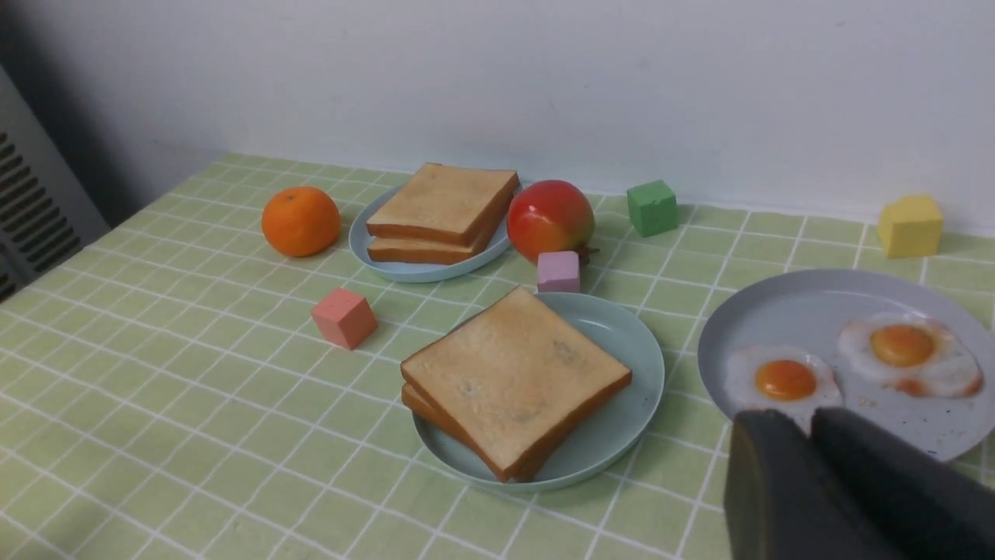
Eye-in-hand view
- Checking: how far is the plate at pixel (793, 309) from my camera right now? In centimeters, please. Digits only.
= 53.6
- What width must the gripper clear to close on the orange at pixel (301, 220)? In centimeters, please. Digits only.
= 7.7
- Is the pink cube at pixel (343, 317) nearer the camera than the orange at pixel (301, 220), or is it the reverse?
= pink cube
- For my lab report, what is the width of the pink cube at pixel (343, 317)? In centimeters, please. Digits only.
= 5.0
